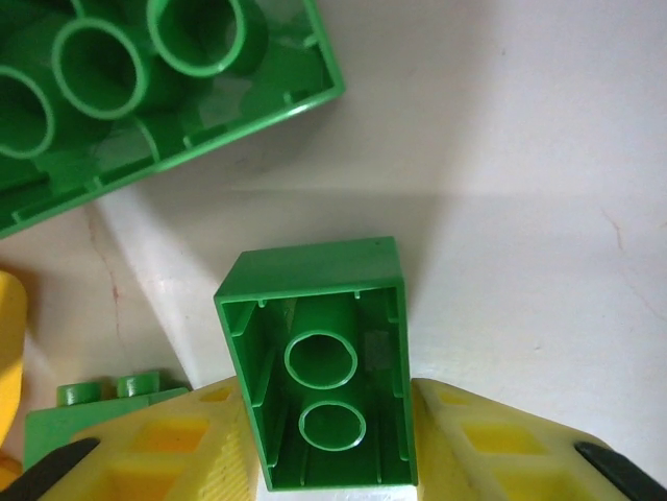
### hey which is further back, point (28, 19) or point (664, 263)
Point (664, 263).

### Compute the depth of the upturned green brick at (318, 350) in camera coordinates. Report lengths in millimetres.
About 81 millimetres.

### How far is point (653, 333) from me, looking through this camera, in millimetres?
About 92 millimetres.

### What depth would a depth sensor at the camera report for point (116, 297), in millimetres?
About 97 millimetres.

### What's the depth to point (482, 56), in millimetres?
About 73 millimetres.

